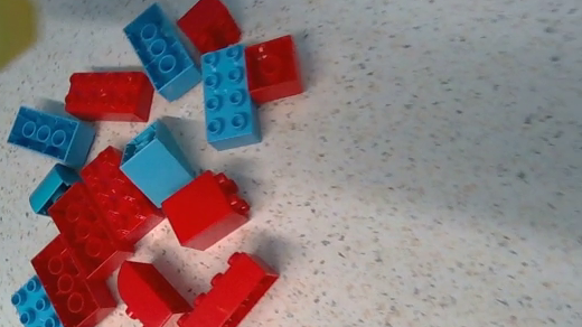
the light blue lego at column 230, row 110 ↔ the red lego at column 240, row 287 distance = 0.11 m
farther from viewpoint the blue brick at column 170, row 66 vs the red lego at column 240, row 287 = The blue brick
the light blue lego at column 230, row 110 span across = 0.03 m
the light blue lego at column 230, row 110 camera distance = 0.28 m
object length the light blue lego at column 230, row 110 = 0.07 m
